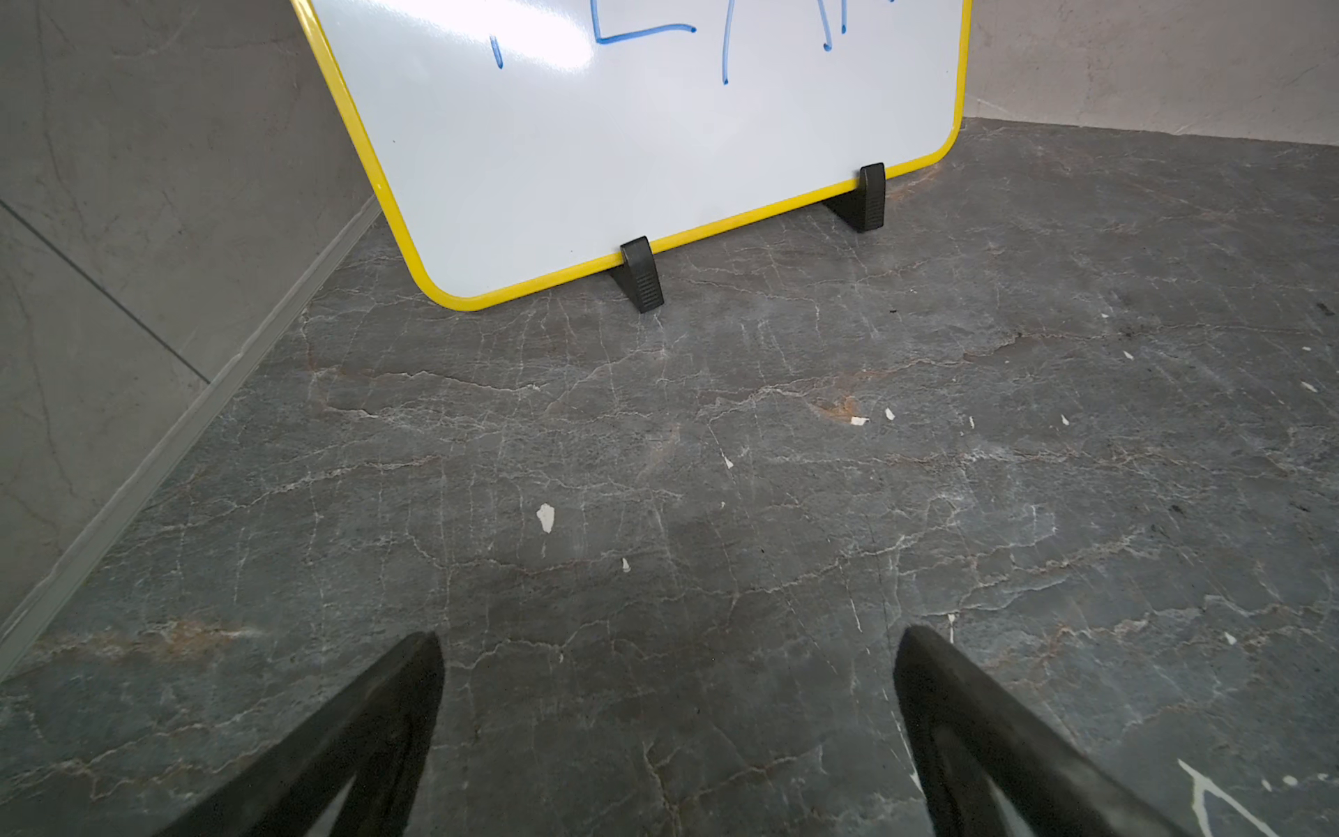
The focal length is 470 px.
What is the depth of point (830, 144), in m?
0.238
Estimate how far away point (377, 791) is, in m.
0.080
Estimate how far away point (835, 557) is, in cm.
16.1
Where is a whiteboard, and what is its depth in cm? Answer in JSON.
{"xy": [653, 158], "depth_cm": 20.9}
